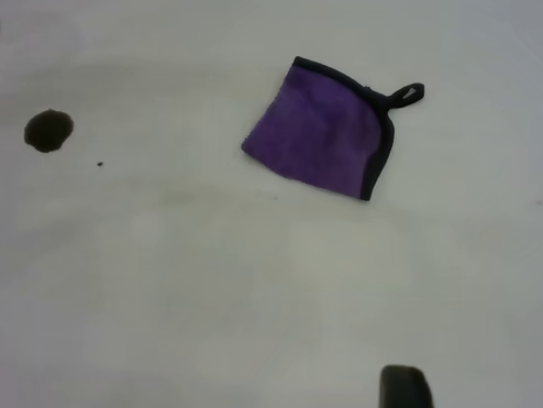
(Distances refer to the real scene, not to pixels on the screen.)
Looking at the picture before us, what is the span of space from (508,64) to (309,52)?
7.49 inches

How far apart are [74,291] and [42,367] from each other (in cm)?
6.1

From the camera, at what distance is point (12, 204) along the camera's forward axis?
0.557 meters

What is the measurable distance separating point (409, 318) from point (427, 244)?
0.221 ft

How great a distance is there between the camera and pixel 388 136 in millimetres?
589

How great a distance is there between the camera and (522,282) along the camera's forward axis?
20.42 inches

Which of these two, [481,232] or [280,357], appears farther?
[481,232]

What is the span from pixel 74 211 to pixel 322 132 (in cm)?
22.0

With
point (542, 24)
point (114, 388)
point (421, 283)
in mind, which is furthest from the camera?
point (542, 24)

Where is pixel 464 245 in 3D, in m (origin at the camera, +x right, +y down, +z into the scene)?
(0.156, 0.034, 0.536)

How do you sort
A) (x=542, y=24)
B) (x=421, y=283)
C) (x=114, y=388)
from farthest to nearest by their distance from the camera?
(x=542, y=24) > (x=421, y=283) > (x=114, y=388)

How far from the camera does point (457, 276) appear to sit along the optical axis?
0.521 meters

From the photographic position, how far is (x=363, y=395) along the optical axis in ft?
1.544

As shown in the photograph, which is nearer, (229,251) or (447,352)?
(447,352)

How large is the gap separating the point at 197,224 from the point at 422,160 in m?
0.203

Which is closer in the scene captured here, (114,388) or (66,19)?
(114,388)

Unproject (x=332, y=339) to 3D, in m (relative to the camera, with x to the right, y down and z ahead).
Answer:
(0.045, 0.101, 0.493)

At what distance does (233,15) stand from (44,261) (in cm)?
30.8

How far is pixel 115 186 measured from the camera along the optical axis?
1.858ft

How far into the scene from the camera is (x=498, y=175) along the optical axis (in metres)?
0.573

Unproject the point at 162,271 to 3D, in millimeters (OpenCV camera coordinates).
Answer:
(-85, 53, 524)

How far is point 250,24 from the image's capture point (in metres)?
0.670

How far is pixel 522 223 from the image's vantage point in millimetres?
547
